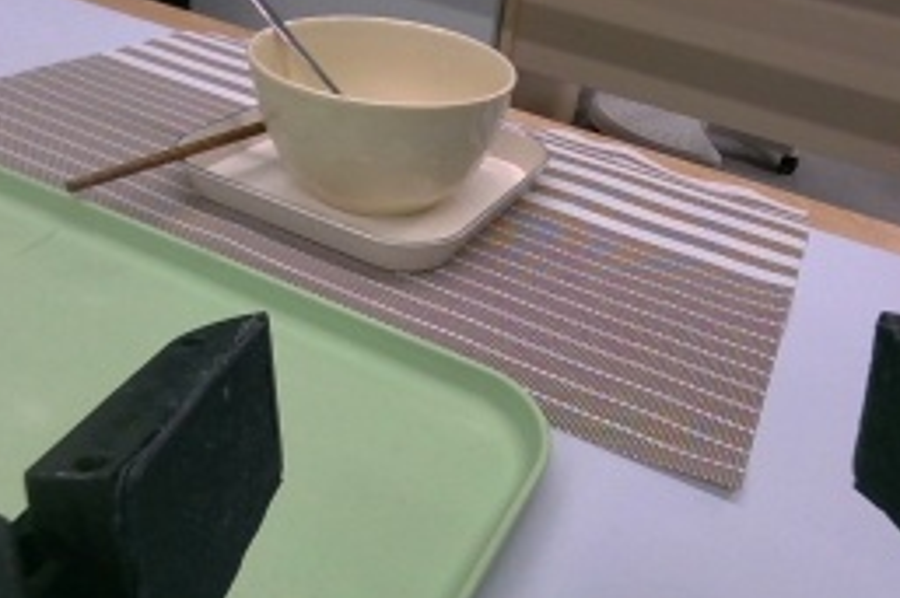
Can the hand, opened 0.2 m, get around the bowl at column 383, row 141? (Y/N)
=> Y.
